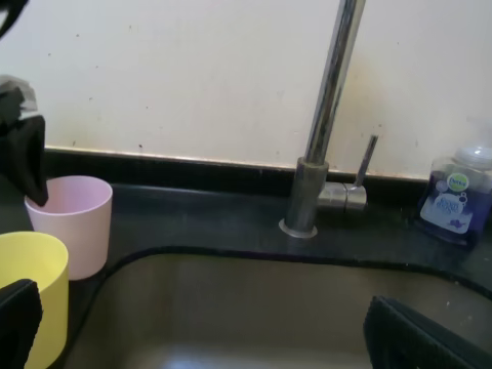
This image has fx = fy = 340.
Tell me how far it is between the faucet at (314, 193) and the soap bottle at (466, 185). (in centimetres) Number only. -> 18.5
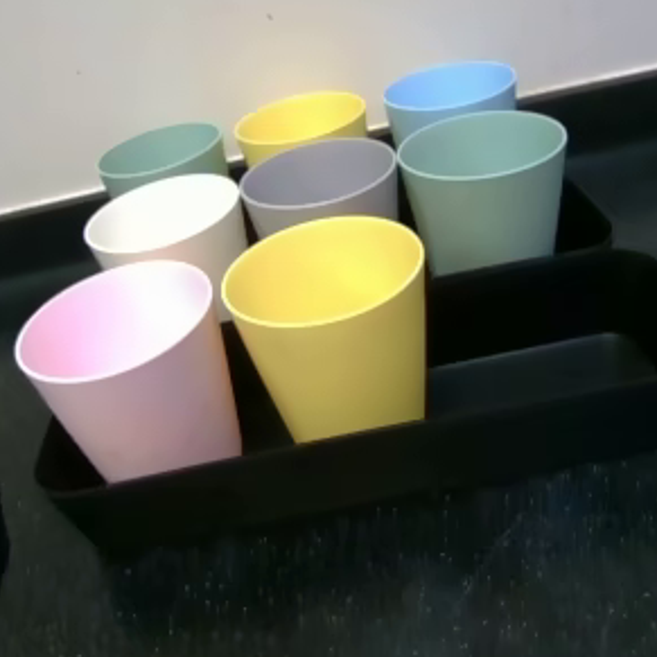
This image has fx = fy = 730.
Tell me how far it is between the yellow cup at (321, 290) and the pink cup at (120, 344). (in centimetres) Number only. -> 8.7
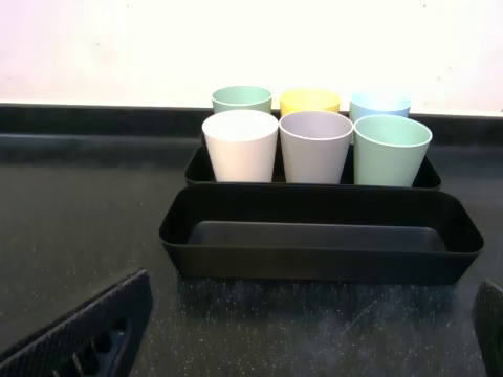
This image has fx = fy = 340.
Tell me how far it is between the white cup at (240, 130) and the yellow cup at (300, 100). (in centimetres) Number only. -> 13.0
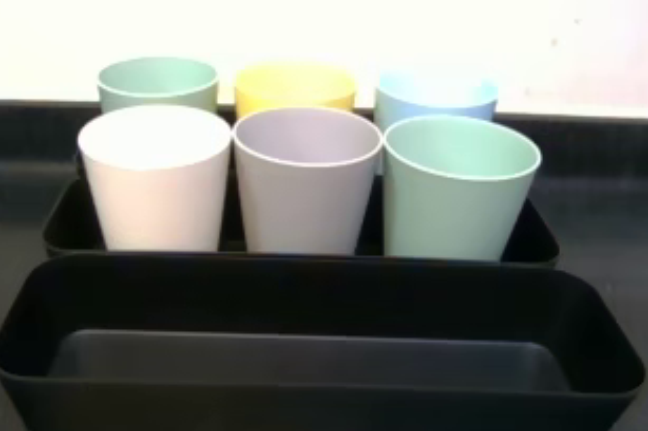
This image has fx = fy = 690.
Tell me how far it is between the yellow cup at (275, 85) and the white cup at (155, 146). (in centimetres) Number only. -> 13.0
